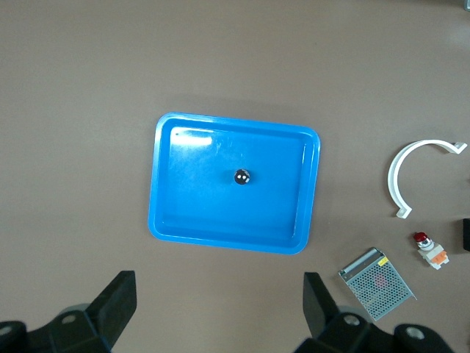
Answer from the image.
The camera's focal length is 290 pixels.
To pick up the blue tray, how wide is it across?
Answer: 0.334 meters.
Estimate depth: the blue tray.
Answer: 0.616 meters.
